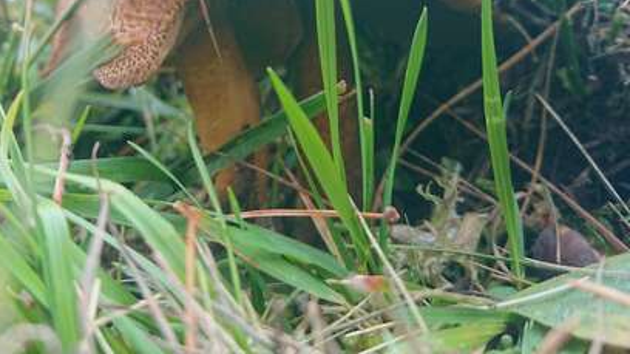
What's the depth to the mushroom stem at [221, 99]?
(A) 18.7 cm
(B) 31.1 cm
B
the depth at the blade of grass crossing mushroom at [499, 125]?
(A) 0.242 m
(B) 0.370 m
A
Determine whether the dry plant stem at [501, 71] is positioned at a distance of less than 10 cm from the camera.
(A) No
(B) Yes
A
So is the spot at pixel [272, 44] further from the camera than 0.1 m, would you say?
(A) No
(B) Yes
B
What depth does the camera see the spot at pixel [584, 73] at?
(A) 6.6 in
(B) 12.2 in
B
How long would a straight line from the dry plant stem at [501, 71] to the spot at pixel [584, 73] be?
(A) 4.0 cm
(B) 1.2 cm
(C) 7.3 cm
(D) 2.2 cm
D
